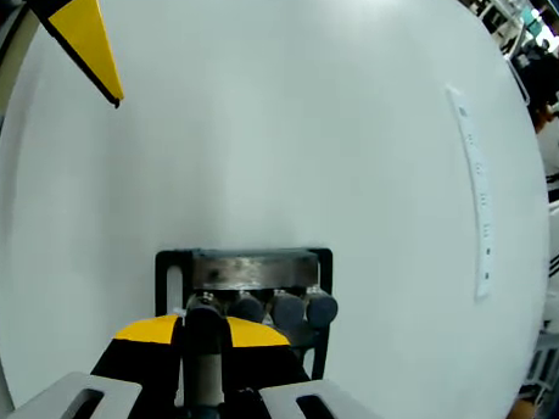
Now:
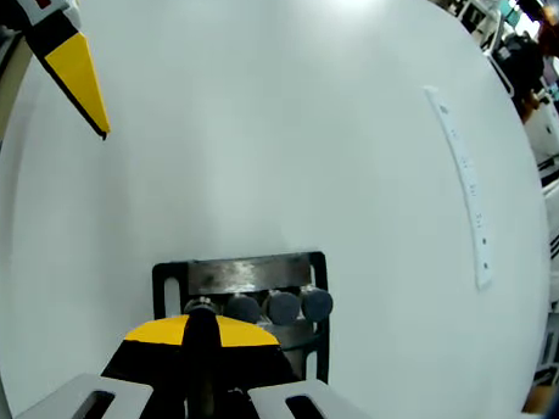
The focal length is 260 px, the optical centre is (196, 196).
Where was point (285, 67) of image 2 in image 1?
[305, 51]
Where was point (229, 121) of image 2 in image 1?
[244, 104]
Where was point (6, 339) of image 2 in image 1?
[5, 319]
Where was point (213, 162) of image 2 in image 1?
[225, 147]
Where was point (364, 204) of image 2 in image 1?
[376, 202]
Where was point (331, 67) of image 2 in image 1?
[353, 56]
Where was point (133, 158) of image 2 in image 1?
[140, 138]
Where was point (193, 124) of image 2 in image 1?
[205, 105]
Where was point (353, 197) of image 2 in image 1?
[366, 195]
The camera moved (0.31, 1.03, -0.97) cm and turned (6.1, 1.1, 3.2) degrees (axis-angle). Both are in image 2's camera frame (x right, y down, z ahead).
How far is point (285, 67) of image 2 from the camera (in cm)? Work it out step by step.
Same point in image 1: (305, 51)
Lens distortion: too large to triangulate
Estimated depth: about 25.1 cm
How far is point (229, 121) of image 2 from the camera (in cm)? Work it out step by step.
Same point in image 1: (244, 104)
Lens distortion: too large to triangulate
Estimated depth: about 23.2 cm
